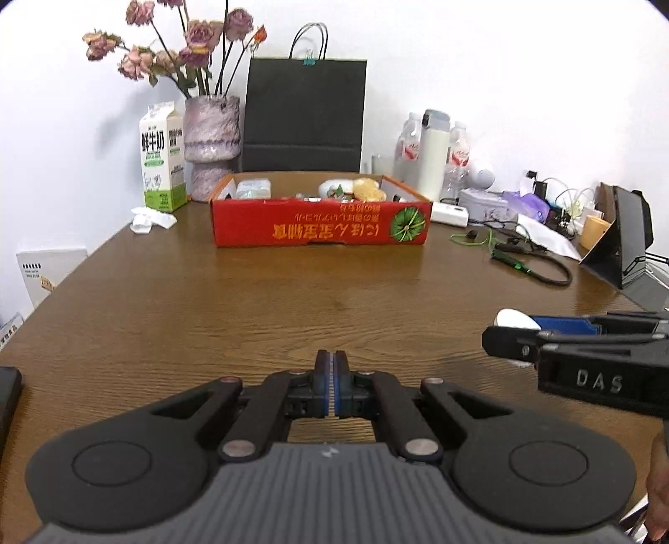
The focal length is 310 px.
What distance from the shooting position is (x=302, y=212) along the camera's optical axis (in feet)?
1.367

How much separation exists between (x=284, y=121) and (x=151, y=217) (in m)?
0.327

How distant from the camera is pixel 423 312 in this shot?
0.315 metres

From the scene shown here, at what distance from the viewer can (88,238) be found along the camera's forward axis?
74.8 cm

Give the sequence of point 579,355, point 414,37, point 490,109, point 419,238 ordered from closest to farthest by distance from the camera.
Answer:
point 579,355 → point 419,238 → point 414,37 → point 490,109

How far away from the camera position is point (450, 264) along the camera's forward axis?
1.401 ft

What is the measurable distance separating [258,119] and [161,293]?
1.428ft

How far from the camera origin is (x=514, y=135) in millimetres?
722

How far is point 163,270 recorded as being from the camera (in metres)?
0.359

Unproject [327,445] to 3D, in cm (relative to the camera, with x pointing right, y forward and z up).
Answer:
(-0.1, 6.1, -3.5)

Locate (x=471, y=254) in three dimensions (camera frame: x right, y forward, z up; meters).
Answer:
(0.223, 0.466, 0.042)

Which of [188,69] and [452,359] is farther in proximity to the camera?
[188,69]

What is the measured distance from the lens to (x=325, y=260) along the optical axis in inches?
16.07

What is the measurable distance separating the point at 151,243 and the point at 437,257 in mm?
440

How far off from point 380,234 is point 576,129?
0.892m

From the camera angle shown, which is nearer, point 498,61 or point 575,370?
point 575,370

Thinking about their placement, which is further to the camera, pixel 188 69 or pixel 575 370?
pixel 188 69

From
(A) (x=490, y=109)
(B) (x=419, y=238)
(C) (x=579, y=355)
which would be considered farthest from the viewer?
(A) (x=490, y=109)

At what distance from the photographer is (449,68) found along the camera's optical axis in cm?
62.9

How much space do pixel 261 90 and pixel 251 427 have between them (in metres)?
0.655

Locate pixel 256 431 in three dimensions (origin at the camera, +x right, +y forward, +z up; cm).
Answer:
(-1.8, 6.5, -3.5)

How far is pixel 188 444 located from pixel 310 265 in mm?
340

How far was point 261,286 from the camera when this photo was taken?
340mm
